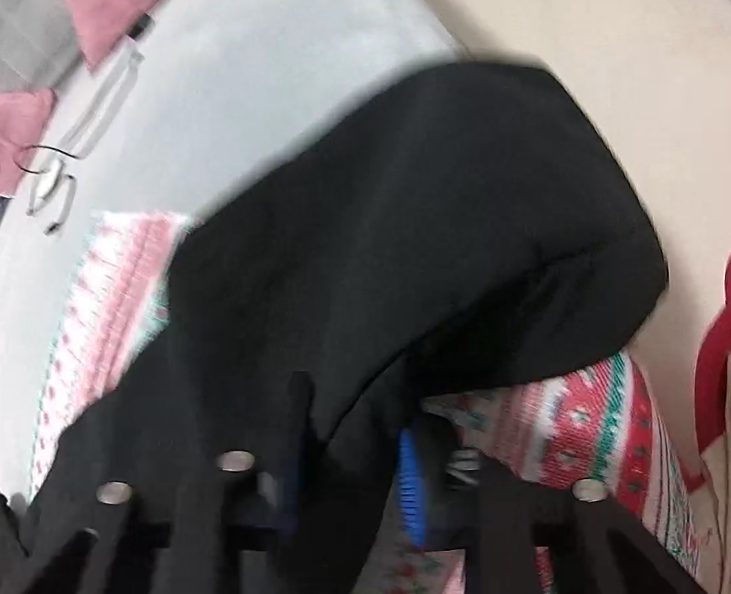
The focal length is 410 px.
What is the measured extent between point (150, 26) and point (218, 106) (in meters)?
0.630

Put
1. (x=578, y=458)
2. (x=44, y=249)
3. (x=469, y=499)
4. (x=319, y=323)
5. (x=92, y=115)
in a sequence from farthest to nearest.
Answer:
(x=92, y=115), (x=44, y=249), (x=319, y=323), (x=578, y=458), (x=469, y=499)

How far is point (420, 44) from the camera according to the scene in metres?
0.224

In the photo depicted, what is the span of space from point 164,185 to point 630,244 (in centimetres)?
31.8

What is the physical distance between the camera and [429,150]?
131 mm

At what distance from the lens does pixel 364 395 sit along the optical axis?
0.110 meters

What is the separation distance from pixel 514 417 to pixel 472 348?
0.027 metres

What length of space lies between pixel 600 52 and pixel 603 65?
0.136 ft

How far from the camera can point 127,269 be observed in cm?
28.4

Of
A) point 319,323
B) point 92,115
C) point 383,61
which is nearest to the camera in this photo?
point 319,323

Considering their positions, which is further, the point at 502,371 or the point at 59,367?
the point at 59,367

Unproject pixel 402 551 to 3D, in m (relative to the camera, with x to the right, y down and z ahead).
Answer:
(0.013, 0.089, 0.123)

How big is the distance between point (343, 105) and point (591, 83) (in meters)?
0.659

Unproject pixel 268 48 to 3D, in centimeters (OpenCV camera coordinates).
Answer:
(-8.2, -21.3, 29.9)

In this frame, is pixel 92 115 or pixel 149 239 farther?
pixel 92 115

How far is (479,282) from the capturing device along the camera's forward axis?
0.109 m

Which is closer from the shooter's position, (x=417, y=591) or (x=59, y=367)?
(x=417, y=591)

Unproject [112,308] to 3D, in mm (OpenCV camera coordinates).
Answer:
(-196, 11, 277)

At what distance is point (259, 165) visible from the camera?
0.241m

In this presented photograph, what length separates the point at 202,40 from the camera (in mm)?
402

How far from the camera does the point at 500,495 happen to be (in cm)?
6.7

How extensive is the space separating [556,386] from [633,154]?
64.0 cm

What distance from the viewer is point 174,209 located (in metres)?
0.274
